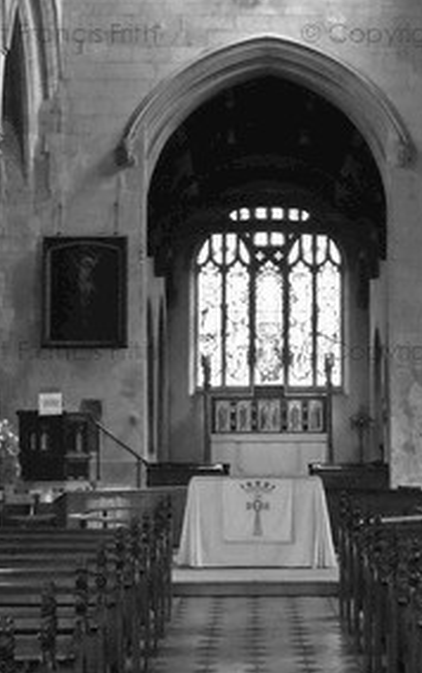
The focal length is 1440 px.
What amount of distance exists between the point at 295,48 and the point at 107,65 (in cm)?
291

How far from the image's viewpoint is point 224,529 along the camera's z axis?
53.4 ft

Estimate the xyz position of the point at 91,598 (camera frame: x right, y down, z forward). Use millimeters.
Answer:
(-616, 1349, 7408)

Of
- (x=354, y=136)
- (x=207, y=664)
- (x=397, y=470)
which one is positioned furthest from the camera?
(x=354, y=136)

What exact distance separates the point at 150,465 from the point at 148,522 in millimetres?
10925

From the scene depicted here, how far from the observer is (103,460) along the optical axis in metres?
21.7

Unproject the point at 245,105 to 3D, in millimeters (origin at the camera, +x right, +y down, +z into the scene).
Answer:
(686, -4597, 28633)

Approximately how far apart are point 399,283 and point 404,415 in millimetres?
2054

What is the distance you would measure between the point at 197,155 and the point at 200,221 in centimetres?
282

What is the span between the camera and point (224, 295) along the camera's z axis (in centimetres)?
3442

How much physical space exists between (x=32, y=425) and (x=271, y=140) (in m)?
13.4

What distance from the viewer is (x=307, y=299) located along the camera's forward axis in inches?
1355

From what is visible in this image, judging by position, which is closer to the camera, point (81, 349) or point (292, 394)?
point (81, 349)

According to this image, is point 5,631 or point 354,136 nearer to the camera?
point 5,631

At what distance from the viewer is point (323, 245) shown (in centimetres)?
3474

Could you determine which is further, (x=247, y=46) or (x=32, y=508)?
(x=247, y=46)

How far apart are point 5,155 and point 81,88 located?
156 centimetres

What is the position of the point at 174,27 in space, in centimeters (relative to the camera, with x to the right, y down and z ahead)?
(-57, -480, 2240)

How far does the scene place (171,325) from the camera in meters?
33.8

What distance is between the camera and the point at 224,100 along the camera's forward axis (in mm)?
27849

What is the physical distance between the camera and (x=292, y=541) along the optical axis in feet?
53.1

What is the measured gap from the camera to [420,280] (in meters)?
22.1

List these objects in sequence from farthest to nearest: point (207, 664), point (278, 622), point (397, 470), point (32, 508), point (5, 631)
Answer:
point (397, 470), point (32, 508), point (278, 622), point (207, 664), point (5, 631)
